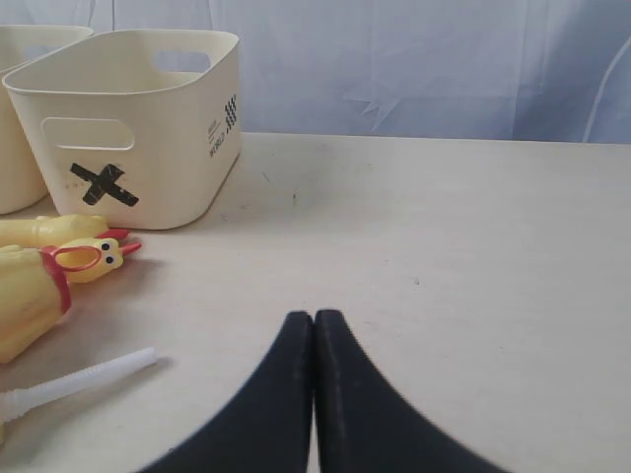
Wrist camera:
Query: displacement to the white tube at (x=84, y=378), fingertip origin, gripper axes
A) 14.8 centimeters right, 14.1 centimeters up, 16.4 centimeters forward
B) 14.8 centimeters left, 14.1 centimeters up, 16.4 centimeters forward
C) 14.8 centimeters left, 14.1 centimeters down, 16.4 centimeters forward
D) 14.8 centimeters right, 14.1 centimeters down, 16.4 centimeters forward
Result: C) 14.8 centimeters left, 14.1 centimeters down, 16.4 centimeters forward
